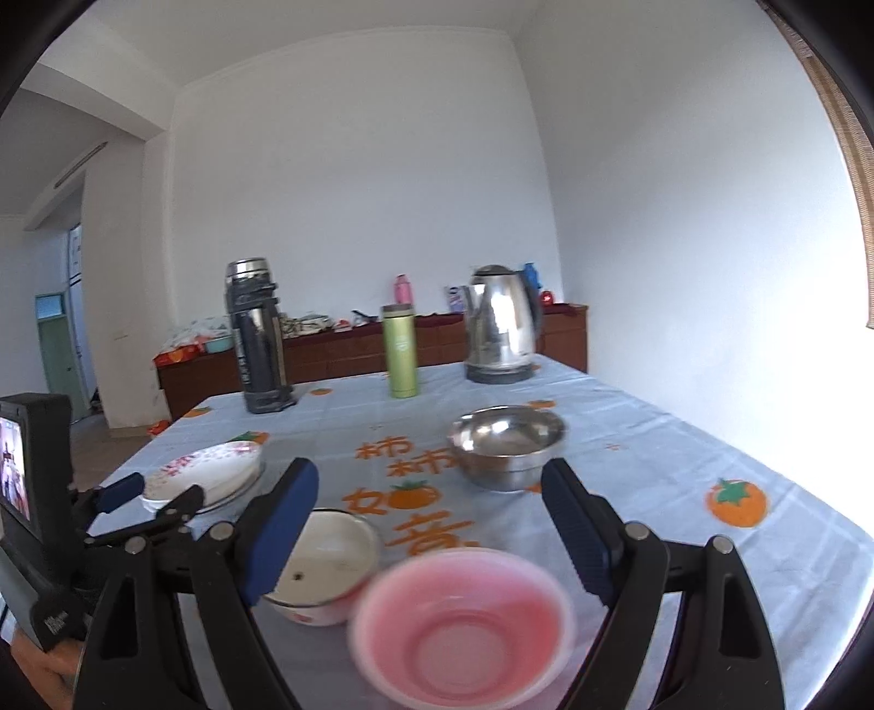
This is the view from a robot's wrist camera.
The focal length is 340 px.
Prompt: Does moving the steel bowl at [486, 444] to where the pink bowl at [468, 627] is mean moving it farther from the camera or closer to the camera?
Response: closer

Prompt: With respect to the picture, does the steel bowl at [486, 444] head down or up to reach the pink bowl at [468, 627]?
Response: down

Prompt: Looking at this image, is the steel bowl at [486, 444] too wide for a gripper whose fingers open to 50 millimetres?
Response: yes

